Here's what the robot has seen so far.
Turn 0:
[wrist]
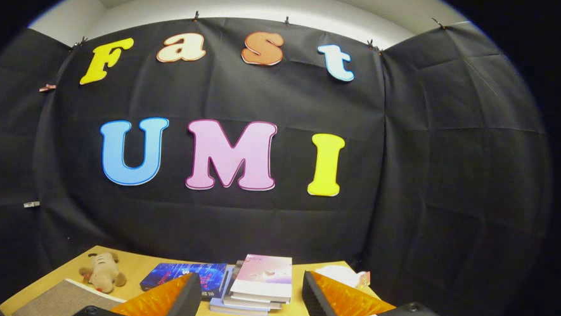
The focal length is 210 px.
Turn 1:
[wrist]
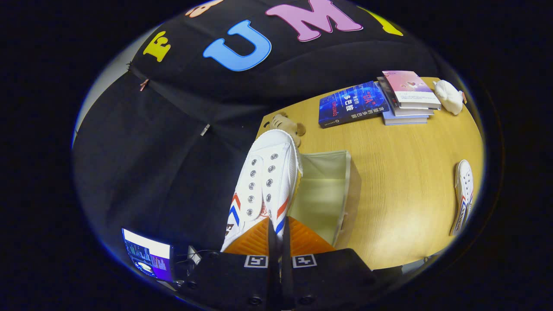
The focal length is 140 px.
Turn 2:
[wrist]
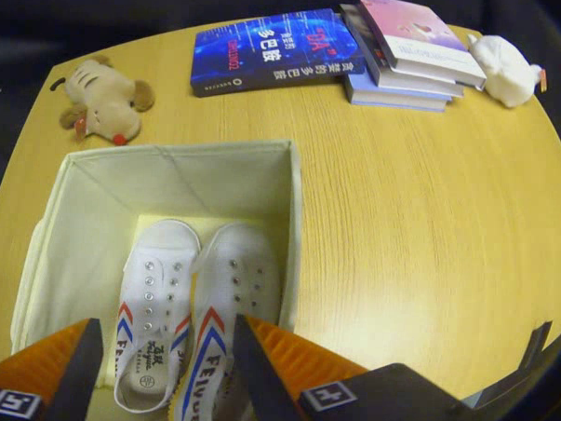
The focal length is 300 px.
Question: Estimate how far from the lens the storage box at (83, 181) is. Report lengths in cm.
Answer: 22.6 centimetres.

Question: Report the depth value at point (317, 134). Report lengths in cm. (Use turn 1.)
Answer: 53.5 centimetres.

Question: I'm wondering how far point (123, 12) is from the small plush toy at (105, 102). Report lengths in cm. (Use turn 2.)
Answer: 36.8 centimetres.

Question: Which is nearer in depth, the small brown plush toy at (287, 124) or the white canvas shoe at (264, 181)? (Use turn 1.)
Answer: The white canvas shoe.

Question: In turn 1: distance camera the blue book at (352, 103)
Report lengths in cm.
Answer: 41.7 centimetres.

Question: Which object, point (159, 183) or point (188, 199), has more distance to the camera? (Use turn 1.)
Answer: Point (188, 199).

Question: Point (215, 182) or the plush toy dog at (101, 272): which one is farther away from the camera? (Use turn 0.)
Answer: Point (215, 182).

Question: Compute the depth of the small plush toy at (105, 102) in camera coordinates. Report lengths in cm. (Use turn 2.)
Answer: 38.7 centimetres.

